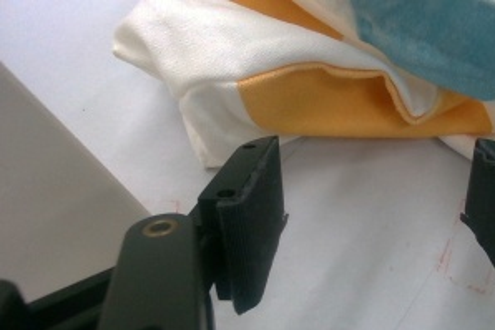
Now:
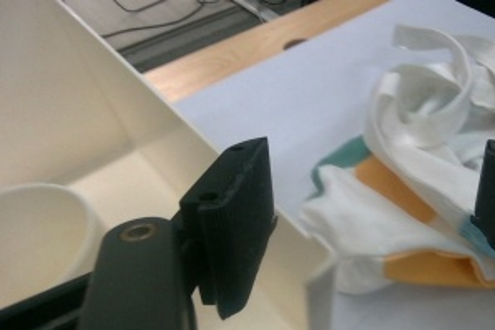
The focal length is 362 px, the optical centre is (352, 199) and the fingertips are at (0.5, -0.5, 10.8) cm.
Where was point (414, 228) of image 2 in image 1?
[284, 29]
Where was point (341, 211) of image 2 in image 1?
[161, 15]
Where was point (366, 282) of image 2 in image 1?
[231, 139]
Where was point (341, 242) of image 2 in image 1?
[166, 66]
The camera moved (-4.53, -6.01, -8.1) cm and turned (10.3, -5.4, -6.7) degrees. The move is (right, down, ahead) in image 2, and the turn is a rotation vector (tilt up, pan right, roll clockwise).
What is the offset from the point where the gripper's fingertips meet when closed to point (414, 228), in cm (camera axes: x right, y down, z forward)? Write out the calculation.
Same point in image 1: (284, 29)
Lens distortion: small
Corrected for the turn = (284, 29) rotated by (-10.3, 5.4, 6.7) degrees = (337, 100)
Parallax in y = 100 - 228 = -128 px
Pixels from centre = 100 - 199 = -99 px
Depth = (focal length × move down - pixels from centre × move ahead) / parallax = (362 × (-6.01) - (-99) × (-8.1)) / (-128) = (-2175.62 - 801.9) / (-128) = -2977.52 / (-128) = 23.3 cm
Right of the camera = (x - centre x) × depth / focal length = (414 - 352) × 23.3 / 362 = 4.0 cm
Down from the camera = (y - centre y) × depth / focal length = (228 - 199) × 23.3 / 362 = 1.9 cm
From the fingertips = (right, down, depth) - fingertips = (4.0, 1.9, 23.3) - (0.5, -0.5, 10.8) = (3.5, 2.4, 12.5) cm
Is that point where the fingertips would close? no
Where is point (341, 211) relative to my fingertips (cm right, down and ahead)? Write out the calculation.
Same point in image 1: (161, 15)
Lens distortion: small
Corrected for the turn = (161, 15) rotated by (-10.3, 5.4, 6.7) degrees = (231, 80)
Parallax in y = 80 - 211 = -131 px
Pixels from centre = 80 - 199 = -119 px
Depth = (focal length × move down - pixels from centre × move ahead) / parallax = (362 × (-6.01) - (-119) × (-8.1)) / (-131) = (-2175.62 - 963.9) / (-131) = -3139.52 / (-131) = 24.0 cm
Right of the camera = (x - centre x) × depth / focal length = (341 - 352) × 24.0 / 362 = -0.7 cm
Down from the camera = (y - centre y) × depth / focal length = (211 - 199) × 24.0 / 362 = 0.8 cm
From the fingertips = (right, down, depth) - fingertips = (-0.7, 0.8, 24.0) - (0.5, -0.5, 10.8) = (-1.2, 1.3, 13.2) cm
Is that point where the fingertips would close? no
